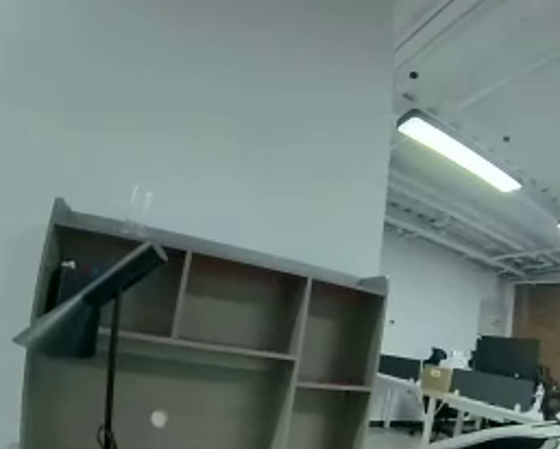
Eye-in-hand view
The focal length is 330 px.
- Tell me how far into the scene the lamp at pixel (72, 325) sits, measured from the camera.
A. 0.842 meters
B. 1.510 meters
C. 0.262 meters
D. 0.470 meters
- D.
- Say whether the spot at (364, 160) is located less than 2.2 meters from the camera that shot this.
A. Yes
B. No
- A.
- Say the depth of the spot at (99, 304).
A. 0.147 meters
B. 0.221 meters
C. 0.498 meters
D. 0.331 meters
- C.
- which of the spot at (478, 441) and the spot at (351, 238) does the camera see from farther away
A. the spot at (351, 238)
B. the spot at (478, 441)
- A.
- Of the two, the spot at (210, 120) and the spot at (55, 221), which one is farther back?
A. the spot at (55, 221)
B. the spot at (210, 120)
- B.
